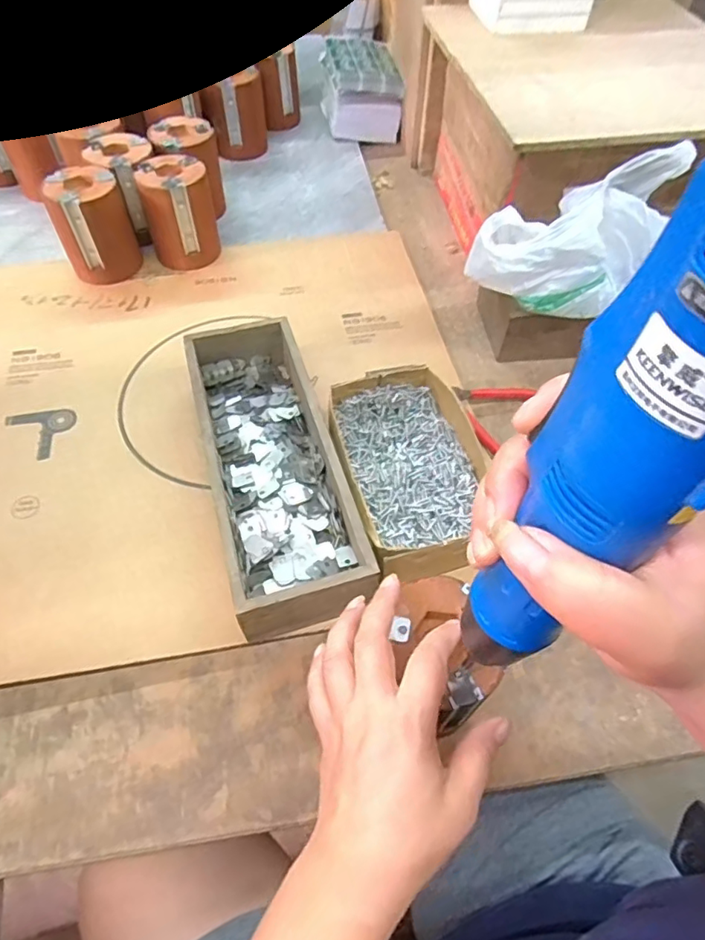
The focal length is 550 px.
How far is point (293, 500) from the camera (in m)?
0.436
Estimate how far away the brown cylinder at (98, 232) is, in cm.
63.4
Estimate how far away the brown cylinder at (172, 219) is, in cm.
65.3
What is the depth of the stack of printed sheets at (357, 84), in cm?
87.6
